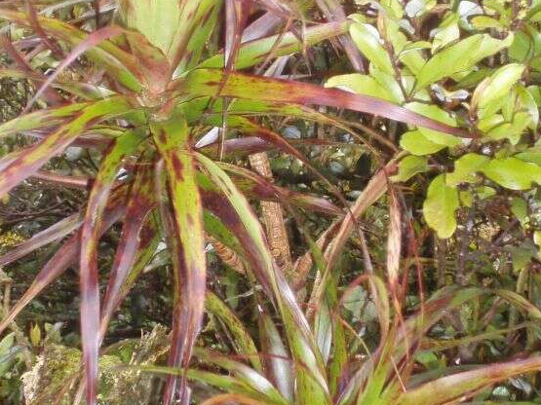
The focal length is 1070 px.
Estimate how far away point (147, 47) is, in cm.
98.5
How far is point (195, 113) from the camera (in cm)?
105.0
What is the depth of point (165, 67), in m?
1.007
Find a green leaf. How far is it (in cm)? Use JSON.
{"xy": [457, 58], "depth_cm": 95.7}
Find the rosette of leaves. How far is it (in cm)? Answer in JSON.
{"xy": [133, 133], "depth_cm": 103.4}
